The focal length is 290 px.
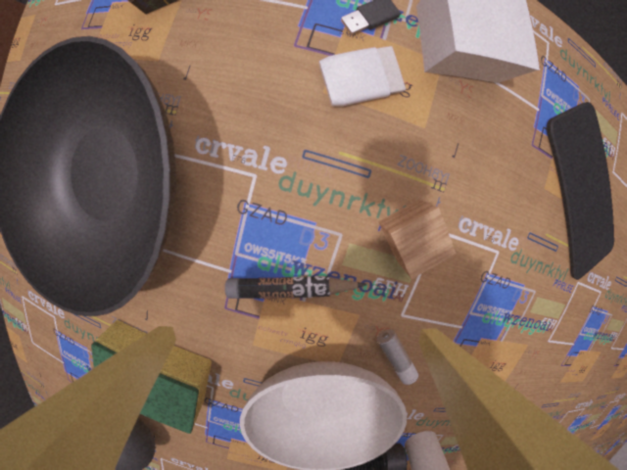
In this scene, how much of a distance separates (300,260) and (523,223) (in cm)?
16.6

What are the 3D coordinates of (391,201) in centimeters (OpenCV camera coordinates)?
(4.8, -2.1, 17.3)

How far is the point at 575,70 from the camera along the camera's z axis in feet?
0.472

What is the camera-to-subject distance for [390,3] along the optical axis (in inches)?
5.25

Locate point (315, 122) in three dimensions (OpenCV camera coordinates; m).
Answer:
(0.001, -0.065, 0.161)

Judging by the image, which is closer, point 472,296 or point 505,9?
point 505,9

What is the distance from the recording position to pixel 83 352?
0.207m

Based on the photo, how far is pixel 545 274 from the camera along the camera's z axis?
0.620 ft

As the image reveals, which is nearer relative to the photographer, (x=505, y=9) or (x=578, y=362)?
(x=505, y=9)

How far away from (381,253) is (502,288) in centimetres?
10.7

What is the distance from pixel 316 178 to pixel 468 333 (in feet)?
0.549

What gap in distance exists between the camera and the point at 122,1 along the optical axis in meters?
0.132

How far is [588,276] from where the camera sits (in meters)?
0.191

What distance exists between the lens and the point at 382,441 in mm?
189

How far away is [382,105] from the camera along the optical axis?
6.23 inches

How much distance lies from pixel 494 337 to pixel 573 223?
0.116 metres
